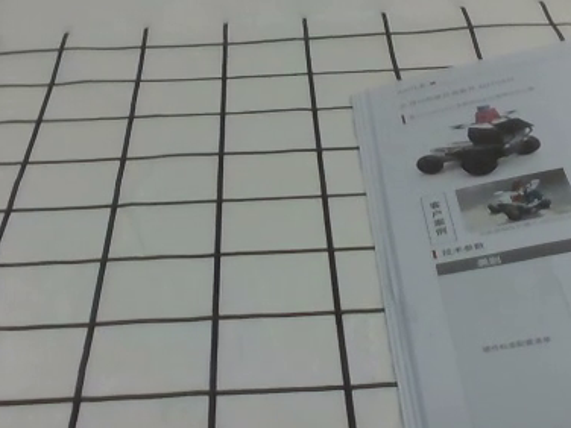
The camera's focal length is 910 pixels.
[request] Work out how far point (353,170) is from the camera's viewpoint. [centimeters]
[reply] 45.0
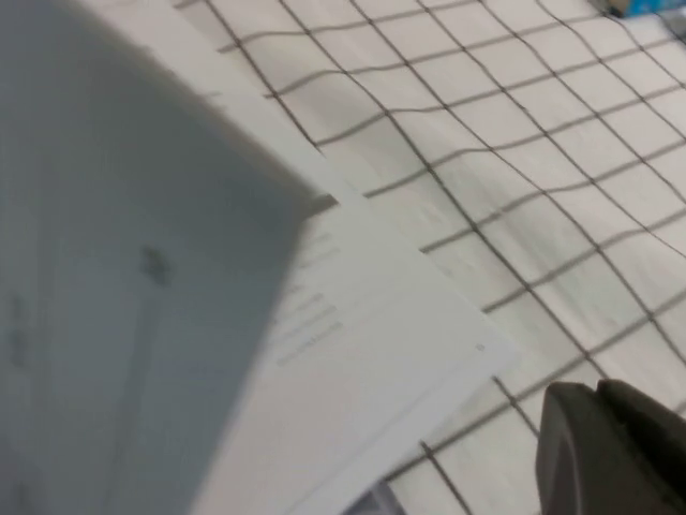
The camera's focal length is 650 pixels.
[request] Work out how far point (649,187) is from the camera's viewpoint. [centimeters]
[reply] 41.1
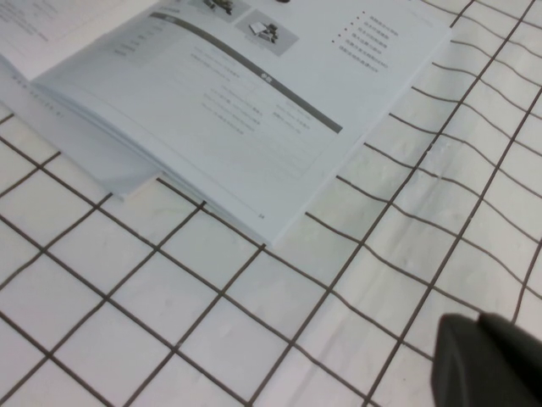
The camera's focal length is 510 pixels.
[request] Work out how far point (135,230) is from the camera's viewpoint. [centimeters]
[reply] 30.5
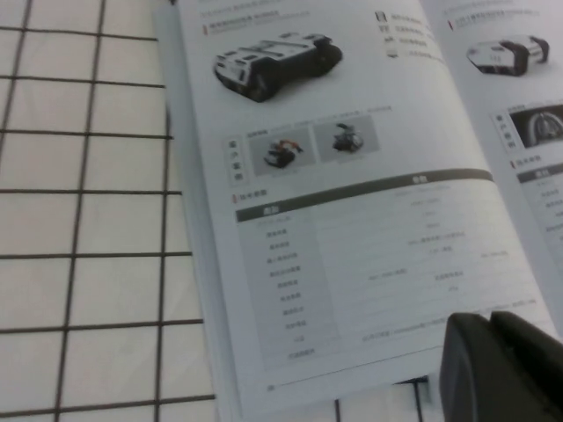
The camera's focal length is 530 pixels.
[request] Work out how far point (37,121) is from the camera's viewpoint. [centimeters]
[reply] 33.4
